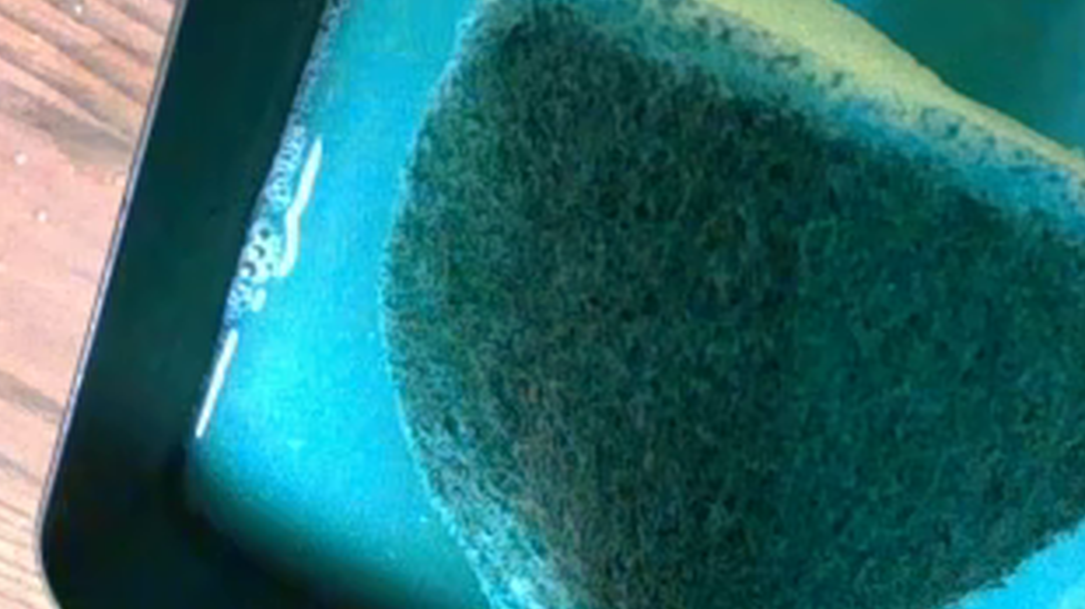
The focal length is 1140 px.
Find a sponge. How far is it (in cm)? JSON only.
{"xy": [806, 334], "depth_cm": 7.4}
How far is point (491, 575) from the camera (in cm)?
9.0
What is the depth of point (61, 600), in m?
0.207
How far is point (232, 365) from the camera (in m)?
0.225
